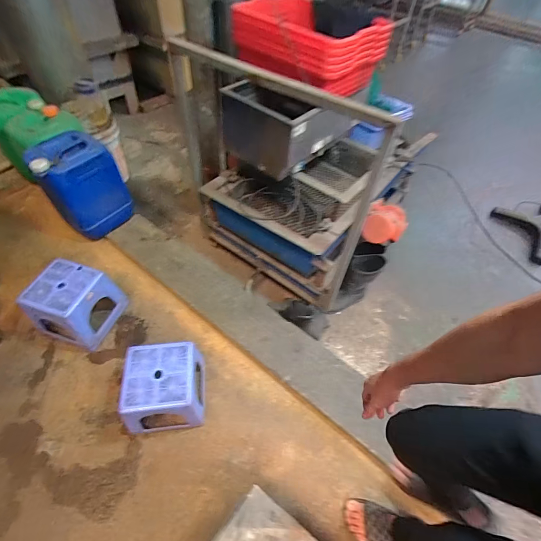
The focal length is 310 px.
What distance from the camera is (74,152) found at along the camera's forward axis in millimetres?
1355

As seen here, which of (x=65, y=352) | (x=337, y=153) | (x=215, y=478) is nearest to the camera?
(x=215, y=478)

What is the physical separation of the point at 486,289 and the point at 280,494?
1525mm

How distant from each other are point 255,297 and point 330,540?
0.871 metres

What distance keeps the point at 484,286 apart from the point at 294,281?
1148mm

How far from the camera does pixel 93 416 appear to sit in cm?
110.6

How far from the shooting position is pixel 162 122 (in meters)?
2.574

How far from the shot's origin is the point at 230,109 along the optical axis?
1120 millimetres

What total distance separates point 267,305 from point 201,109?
97.5cm

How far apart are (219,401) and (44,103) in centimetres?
164.3

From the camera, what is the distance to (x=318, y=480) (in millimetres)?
1032

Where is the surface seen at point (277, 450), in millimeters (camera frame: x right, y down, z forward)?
(24, 620, 1079)

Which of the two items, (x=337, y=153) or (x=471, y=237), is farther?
(x=471, y=237)

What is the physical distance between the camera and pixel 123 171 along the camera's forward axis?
2131mm

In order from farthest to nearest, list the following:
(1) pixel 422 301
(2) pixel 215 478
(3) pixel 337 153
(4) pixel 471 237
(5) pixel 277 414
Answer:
1. (4) pixel 471 237
2. (1) pixel 422 301
3. (3) pixel 337 153
4. (5) pixel 277 414
5. (2) pixel 215 478

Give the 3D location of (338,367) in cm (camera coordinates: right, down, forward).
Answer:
(26.5, 37.3, 120.8)

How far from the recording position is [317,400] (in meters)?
1.138

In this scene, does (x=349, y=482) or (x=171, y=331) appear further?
(x=171, y=331)

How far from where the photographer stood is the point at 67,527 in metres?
0.944

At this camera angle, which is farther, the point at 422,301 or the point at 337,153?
the point at 422,301

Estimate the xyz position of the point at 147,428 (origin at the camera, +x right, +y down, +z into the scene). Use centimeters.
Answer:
(-42.3, 54.3, 107.6)

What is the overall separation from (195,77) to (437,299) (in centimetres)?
163.7

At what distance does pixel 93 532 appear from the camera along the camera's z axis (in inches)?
36.85
